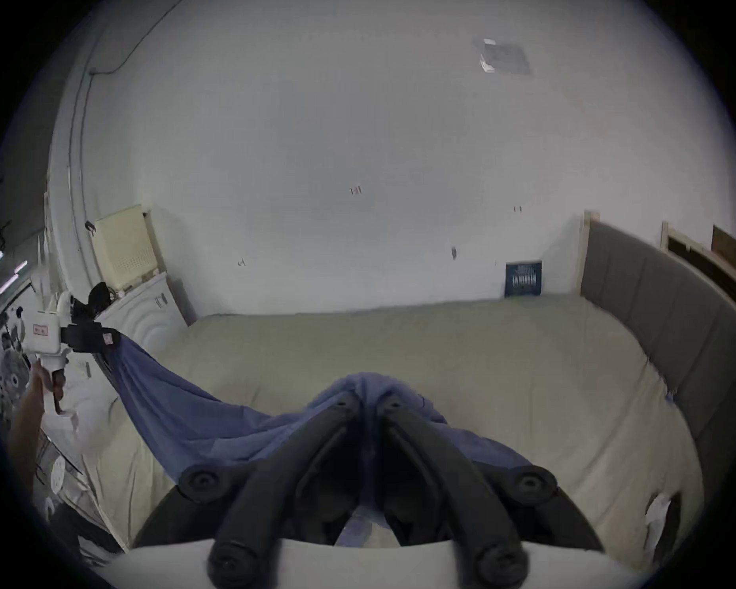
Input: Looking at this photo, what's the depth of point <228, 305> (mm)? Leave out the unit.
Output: 1146
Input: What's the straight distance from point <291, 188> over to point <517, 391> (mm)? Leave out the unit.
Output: 1001
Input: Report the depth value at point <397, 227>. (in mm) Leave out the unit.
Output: 820
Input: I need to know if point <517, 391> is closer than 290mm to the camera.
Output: no
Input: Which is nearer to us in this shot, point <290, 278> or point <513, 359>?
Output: point <513, 359>
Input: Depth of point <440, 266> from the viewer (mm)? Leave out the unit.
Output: 860
